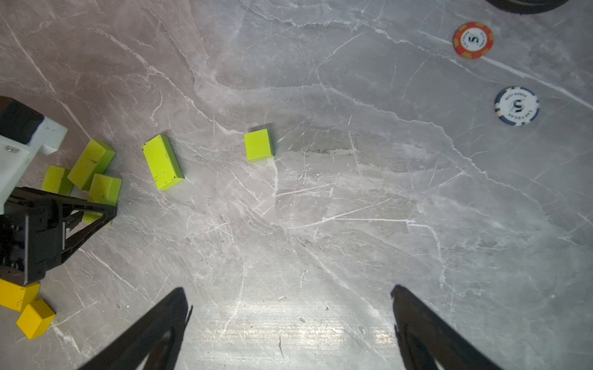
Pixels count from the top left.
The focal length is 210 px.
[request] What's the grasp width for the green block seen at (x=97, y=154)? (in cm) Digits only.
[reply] 3.6
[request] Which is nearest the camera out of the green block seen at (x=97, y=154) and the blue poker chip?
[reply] blue poker chip
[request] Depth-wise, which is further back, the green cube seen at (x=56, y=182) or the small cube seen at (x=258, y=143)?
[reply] green cube
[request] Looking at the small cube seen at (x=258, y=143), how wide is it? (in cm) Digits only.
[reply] 3.1
